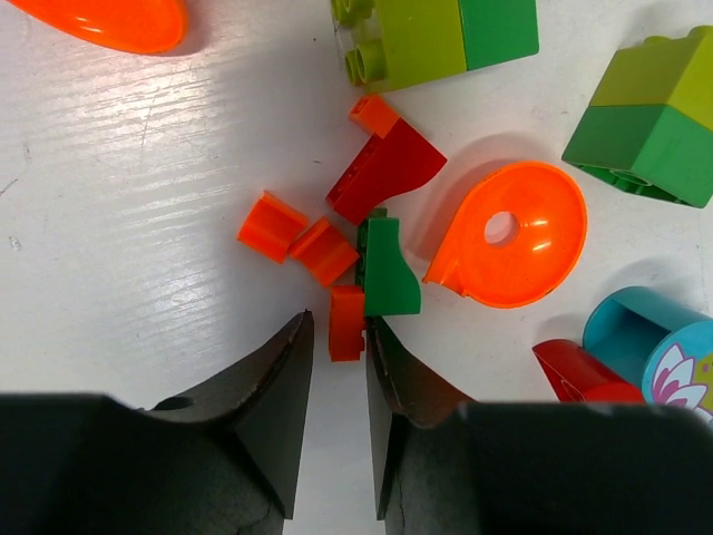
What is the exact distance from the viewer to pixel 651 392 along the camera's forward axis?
0.499 ft

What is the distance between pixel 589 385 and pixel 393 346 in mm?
84

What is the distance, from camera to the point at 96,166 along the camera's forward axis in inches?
4.87

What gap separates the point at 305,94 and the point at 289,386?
8.3 centimetres

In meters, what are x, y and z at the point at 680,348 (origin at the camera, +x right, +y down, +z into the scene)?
(0.112, 0.027, 0.148)

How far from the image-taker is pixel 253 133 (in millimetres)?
129

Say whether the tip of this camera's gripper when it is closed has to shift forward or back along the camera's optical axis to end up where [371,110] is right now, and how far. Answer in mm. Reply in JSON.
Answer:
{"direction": "back", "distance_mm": 31}

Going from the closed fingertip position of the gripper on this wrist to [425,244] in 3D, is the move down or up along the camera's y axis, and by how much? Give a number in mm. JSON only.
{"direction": "up", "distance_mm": 27}

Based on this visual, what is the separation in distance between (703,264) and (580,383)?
0.267 ft

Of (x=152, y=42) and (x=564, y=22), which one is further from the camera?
(x=564, y=22)

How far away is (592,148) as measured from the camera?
13.7 cm

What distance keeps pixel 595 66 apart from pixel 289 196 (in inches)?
4.28

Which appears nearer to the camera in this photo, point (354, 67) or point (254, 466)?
point (254, 466)

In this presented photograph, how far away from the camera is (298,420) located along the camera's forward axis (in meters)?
0.122

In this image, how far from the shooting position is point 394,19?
97 millimetres

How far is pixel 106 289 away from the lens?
13.6cm

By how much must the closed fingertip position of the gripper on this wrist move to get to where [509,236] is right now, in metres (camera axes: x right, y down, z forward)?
(0.059, -0.029, 0.001)

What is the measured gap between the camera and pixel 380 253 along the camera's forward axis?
0.133 meters

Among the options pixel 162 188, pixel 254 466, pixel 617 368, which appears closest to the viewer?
pixel 254 466

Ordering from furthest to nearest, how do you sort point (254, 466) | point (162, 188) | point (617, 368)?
point (617, 368) > point (162, 188) > point (254, 466)

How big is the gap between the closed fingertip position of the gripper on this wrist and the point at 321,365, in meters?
0.021

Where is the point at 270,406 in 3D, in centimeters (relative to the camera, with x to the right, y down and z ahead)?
(-1.7, 2.7, 8.6)

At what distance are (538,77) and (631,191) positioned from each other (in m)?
0.054

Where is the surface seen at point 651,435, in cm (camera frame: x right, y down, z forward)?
(2.2, 1.2, 3.2)

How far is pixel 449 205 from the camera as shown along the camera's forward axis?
14.8cm

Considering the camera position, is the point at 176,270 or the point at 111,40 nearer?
the point at 111,40
